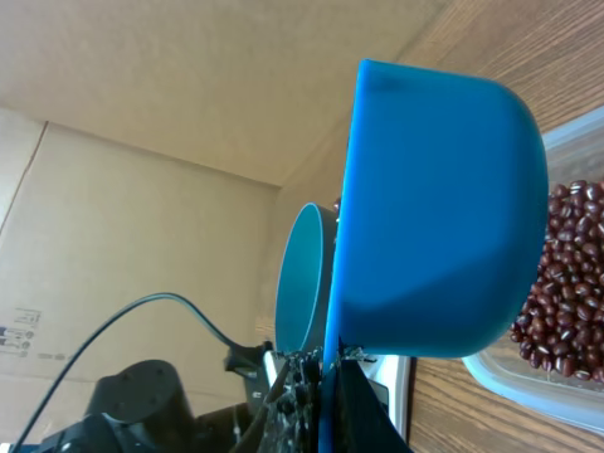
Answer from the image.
### Give the depth of the spot at column 151, row 170 relative to the camera.
Depth: 127.7 cm.

### What is the depth value of the spot at column 33, row 228?
Around 118.7 cm.

### Looking from the camera, how much further away is the spot at column 549, row 364 than the spot at column 452, row 149?
Looks like 9.2 cm.

### Camera-to-spot at column 532, row 355 range?
That's 19.1 cm.

### distance from camera to the spot at column 246, row 175?
Close to 126.8 cm.

### Compute the depth of the spot at column 59, row 154 in camera coordinates.
Somewhere near 123.5 cm.

### Give the 3D distance separating the spot at column 33, row 228 and the spot at column 549, row 364.
~132.3 cm

